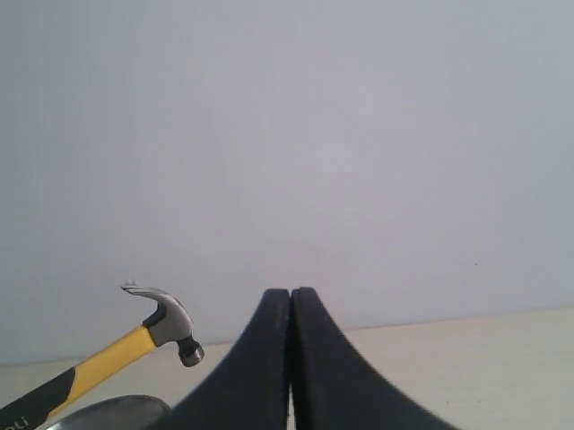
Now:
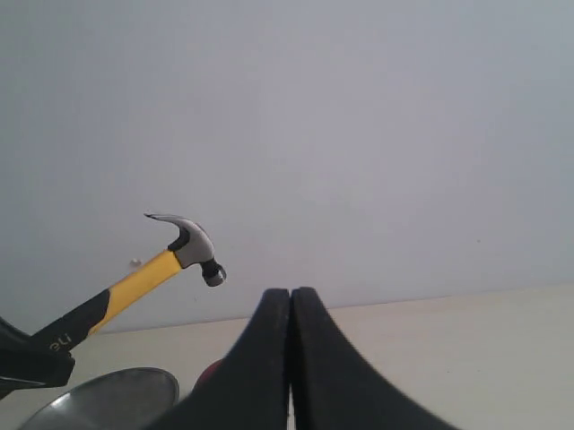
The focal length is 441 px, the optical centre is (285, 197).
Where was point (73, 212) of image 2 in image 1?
[67, 234]
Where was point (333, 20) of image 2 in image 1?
[328, 44]
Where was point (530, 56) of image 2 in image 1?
[524, 81]
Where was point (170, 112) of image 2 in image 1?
[166, 134]
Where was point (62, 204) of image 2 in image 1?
[55, 226]
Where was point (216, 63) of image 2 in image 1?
[212, 86]
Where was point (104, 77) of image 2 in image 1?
[99, 99]
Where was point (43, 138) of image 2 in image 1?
[37, 159]
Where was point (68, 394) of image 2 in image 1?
[58, 424]
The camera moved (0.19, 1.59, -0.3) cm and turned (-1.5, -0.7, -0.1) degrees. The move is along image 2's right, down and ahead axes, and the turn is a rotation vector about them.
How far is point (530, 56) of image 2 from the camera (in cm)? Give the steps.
In image 1: (524, 81)
Lens distortion: small
Corrected for the turn = (524, 81) rotated by (1.5, 0.7, 0.1) degrees = (533, 68)
Disparity in y = 68 − 56 = 12 px
Pixels from centre = 68 − 197 = -129 px
Depth = (focal length × move down − pixels from centre × move ahead) / disparity = (441 × 1.59 − (-129) × (-0.3)) / 12 = (701.19 − 38.7) / 12 = 662.49 / 12 = 55.2 cm
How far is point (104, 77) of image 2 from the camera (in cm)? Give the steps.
In image 1: (99, 99)
Lens distortion: small
Corrected for the turn = (99, 99) rotated by (1.5, 0.7, 0.1) degrees = (104, 87)
Disparity in y = 87 − 77 = 10 px
Pixels from centre = 87 − 197 = -110 px
Depth = (focal length × move down − pixels from centre × move ahead) / disparity = (441 × 1.59 − (-110) × (-0.3)) / 10 = (701.19 − 33) / 10 = 668.19 / 10 = 66.8 cm
